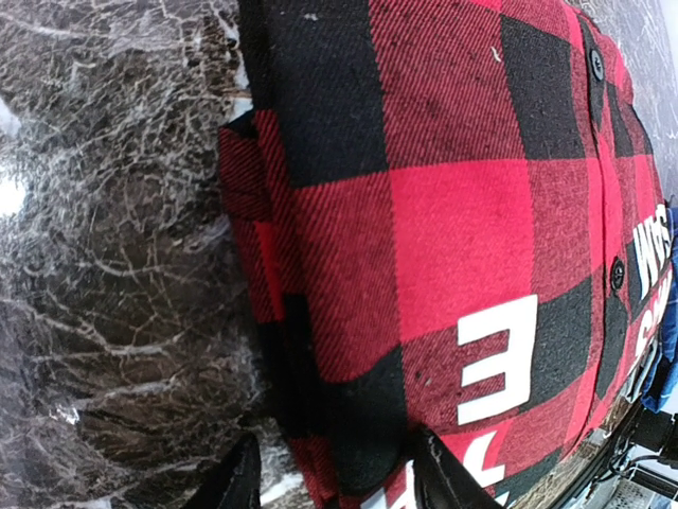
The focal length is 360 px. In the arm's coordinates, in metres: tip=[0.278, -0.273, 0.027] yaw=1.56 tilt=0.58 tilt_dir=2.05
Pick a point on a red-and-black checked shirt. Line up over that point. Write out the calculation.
Red-and-black checked shirt: pixel (443, 202)
Spot straight below the gripper: (338, 448)
Error right in the image ~ 0.014 m
Error up in the image ~ 0.067 m
Image right, in the arm's axes = (cos(yaw), sin(yaw)) = (cos(1.56), sin(1.56)) = (0.011, 1.000)
Image up, in the arm's axes = (-sin(yaw), cos(yaw)) = (-1.000, 0.011)
Move = error right * image right + error up * image up = 0.014 * (0.011, 1.000) + 0.067 * (-1.000, 0.011) = (-0.067, 0.015) m
Target = tip + move = (0.278, -0.273) + (-0.067, 0.015) = (0.211, -0.258) m
Length of the move = sqrt((-0.067)**2 + 0.015**2) = 0.069 m
Lined up before moving (within 0.02 m)? 0.069 >= 0.02, so no
